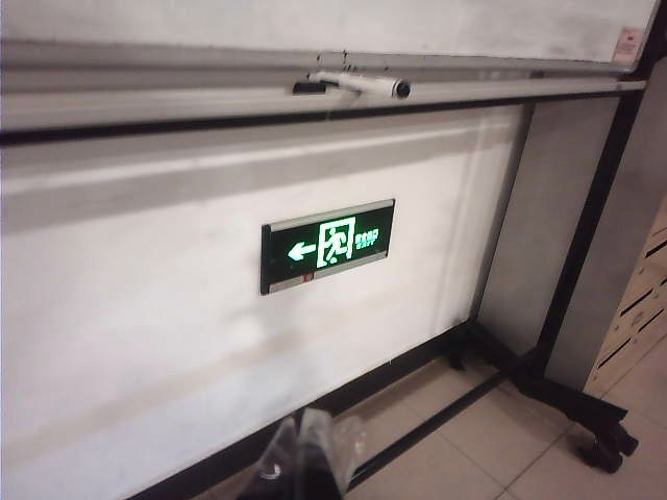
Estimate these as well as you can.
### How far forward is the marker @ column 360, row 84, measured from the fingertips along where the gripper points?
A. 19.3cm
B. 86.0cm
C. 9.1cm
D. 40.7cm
D

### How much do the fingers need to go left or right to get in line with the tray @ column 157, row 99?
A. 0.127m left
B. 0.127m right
A

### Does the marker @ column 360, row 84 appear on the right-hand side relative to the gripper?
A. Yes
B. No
A

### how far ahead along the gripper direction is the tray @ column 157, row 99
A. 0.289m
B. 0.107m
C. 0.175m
A

